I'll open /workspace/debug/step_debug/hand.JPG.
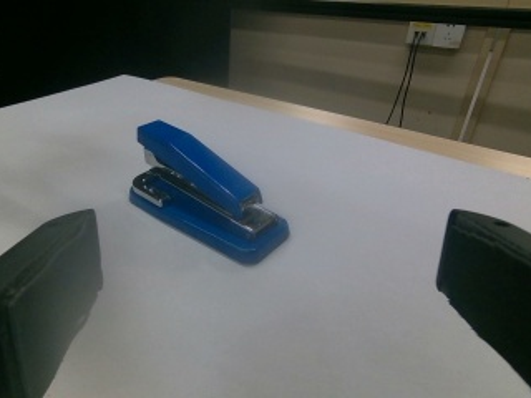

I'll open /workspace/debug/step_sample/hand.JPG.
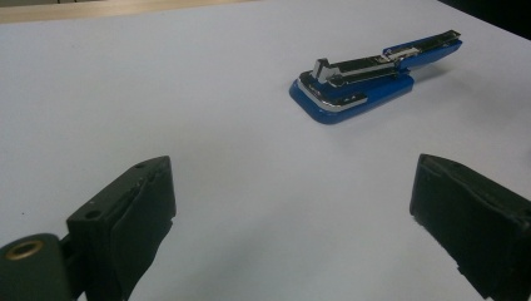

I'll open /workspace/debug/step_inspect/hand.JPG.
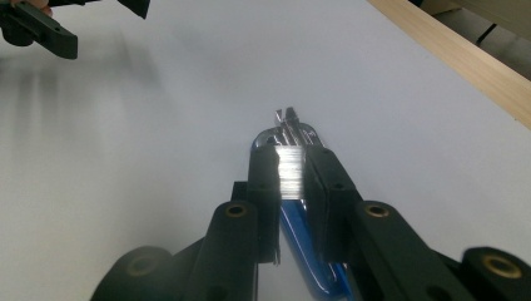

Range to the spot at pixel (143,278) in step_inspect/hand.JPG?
about 0.054 m

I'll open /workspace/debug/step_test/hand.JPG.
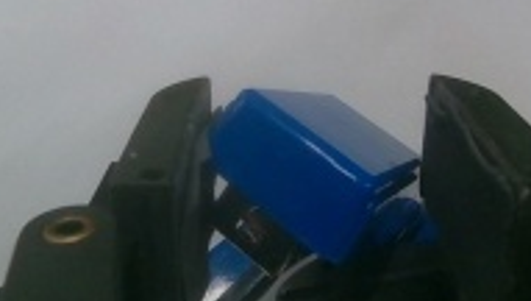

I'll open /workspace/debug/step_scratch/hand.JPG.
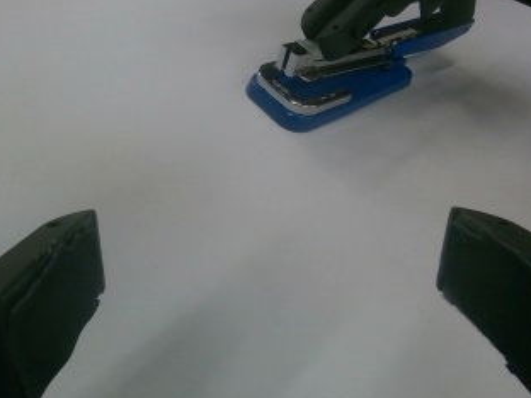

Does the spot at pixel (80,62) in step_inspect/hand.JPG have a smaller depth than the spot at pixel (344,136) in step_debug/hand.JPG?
yes

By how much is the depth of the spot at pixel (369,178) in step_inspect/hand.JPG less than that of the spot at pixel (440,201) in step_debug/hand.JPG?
0.085 m

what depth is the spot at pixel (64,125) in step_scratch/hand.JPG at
about 0.198 m

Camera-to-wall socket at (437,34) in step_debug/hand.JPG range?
about 1.250 m

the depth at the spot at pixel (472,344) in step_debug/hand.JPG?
about 0.191 m

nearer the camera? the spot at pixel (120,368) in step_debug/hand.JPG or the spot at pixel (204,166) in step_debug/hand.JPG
the spot at pixel (120,368) in step_debug/hand.JPG

